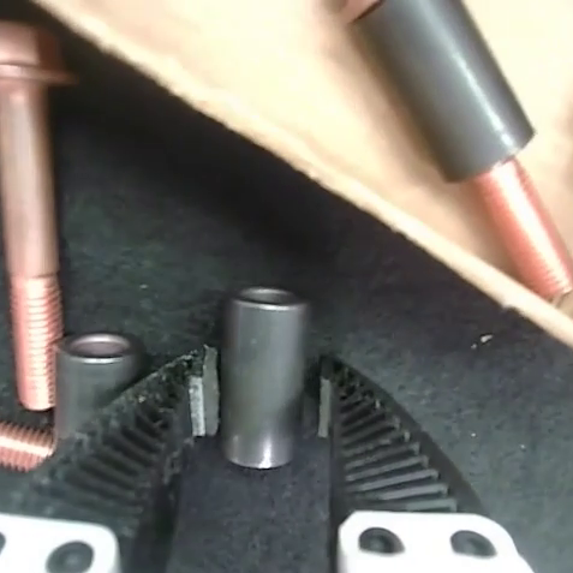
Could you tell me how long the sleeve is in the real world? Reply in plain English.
Along its longest axis, the sleeve measures 3.8 centimetres.
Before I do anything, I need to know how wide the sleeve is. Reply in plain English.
The true width of the sleeve is 1.8 centimetres.
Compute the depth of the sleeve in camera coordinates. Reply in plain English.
The distance between the lens and the sleeve is 11.4 centimetres.
